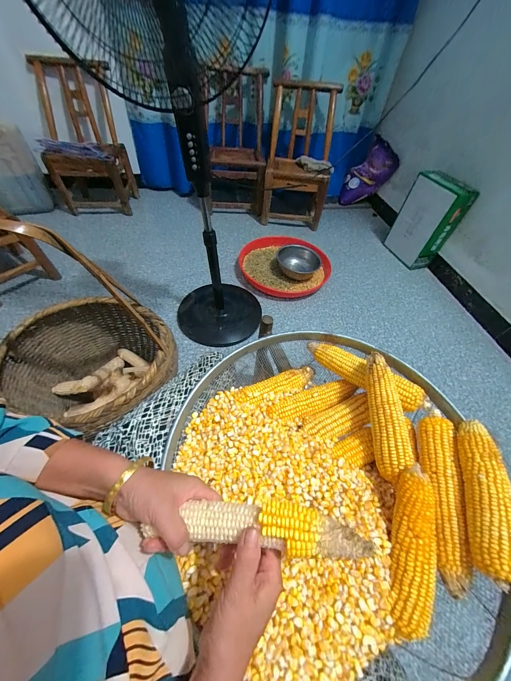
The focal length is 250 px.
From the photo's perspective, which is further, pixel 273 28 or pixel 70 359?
pixel 273 28

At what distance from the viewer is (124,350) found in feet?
2.775

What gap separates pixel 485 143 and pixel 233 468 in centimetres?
159.0

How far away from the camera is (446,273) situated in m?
1.252

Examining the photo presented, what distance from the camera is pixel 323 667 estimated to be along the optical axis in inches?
11.26

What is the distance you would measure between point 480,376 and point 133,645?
4.086ft

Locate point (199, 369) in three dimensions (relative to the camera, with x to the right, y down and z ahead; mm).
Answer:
(-115, 59, 515)

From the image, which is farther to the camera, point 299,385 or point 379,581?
point 299,385

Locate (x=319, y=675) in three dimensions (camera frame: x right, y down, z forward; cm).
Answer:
(7.3, 37.9, 28.4)

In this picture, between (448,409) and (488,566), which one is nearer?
(488,566)

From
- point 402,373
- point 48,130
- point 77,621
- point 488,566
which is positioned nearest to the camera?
point 77,621

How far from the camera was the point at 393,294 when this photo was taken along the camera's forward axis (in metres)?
1.217

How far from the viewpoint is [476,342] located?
1062 mm

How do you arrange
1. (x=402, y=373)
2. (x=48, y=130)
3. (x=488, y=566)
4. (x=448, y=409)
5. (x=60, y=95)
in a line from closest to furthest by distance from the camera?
1. (x=488, y=566)
2. (x=448, y=409)
3. (x=402, y=373)
4. (x=60, y=95)
5. (x=48, y=130)

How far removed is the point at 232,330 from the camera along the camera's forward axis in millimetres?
1100

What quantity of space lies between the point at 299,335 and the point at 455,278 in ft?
3.765

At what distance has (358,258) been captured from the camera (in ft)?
4.638

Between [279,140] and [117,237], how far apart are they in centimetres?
108.8

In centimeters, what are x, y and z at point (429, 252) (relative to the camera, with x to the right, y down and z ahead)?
(88.0, -44.6, 126.9)

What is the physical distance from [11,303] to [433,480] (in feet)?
4.785

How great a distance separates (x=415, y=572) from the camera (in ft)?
1.049

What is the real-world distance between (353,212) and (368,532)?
5.823 ft

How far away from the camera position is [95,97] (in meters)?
1.146
